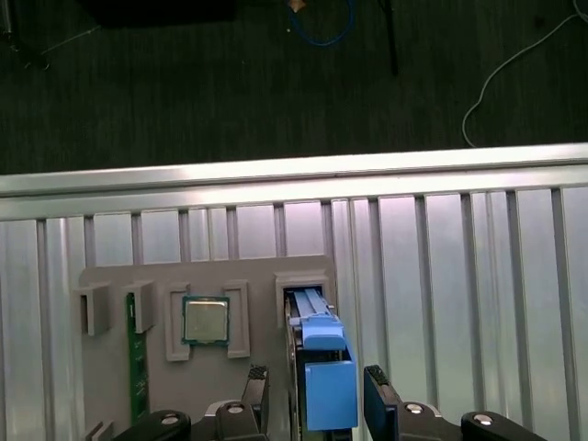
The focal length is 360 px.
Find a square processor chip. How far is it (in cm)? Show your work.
Pixel: (207, 320)
Edge pixels: (205, 297), (205, 344)
Apparent size = 344 - 297 = 47 px
Physical size: about 3.6 cm
Depth = focal length * physical size / apparent size = 360 * 3.6 / 47 = 27.6 cm
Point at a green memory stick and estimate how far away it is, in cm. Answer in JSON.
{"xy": [137, 359], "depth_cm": 27.3}
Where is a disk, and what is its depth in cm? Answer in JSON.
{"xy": [321, 363], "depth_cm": 14.4}
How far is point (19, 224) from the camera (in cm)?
29.6
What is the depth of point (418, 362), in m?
0.300
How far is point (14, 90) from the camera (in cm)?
111.6
